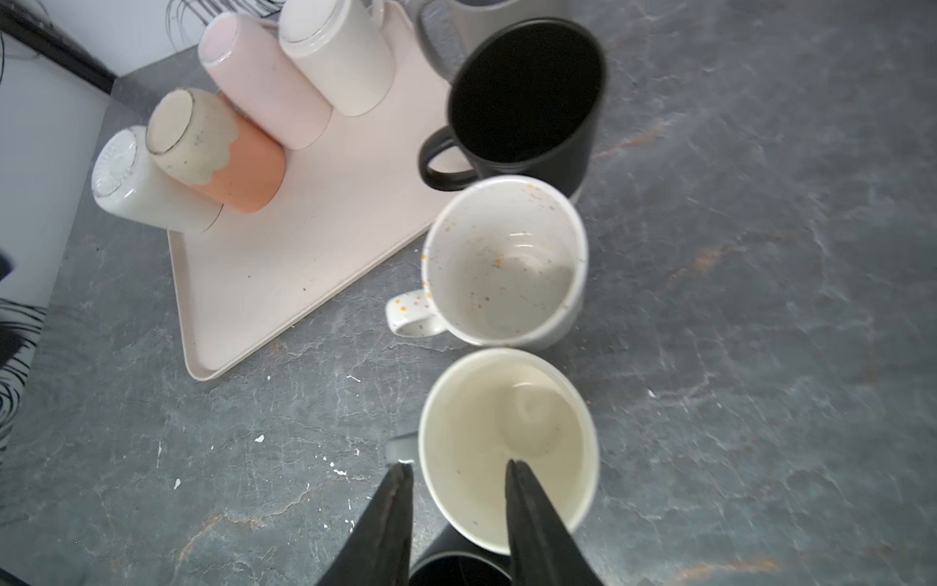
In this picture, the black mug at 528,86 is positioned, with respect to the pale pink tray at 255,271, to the right.
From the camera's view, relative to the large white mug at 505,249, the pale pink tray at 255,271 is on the left.
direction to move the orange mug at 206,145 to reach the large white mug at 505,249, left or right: right
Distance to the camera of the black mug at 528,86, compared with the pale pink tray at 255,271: closer.
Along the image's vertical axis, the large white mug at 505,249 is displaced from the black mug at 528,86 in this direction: down.
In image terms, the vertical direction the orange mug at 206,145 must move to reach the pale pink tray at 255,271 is down.
